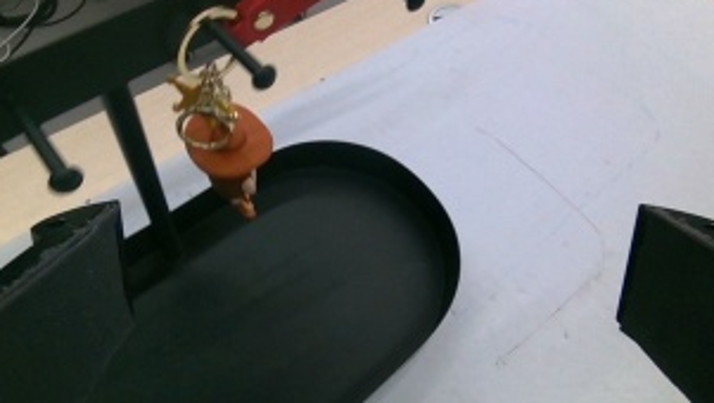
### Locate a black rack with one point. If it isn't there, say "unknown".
x=117, y=53

